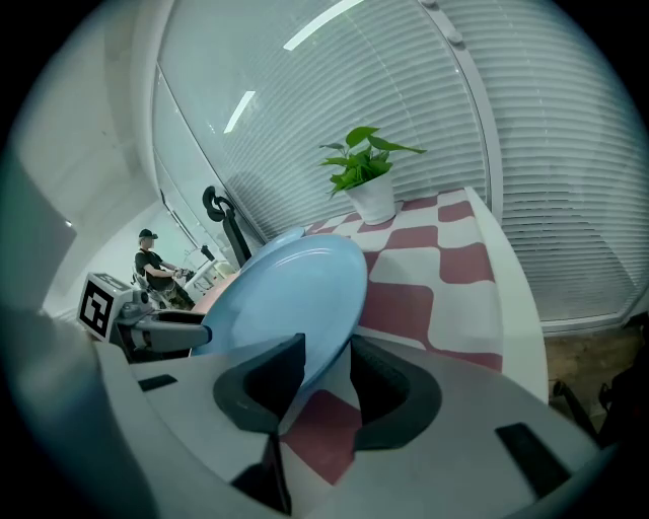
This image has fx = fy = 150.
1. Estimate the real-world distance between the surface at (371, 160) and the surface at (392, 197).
Roughly 8.8 centimeters in a straight line.
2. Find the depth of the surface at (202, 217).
That's 130.3 centimeters.
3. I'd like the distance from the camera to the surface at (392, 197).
Its depth is about 29.9 centimeters.
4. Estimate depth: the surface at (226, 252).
Its depth is about 120.1 centimeters.
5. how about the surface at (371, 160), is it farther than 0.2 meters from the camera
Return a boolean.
True
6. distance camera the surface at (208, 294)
About 46.9 centimeters.
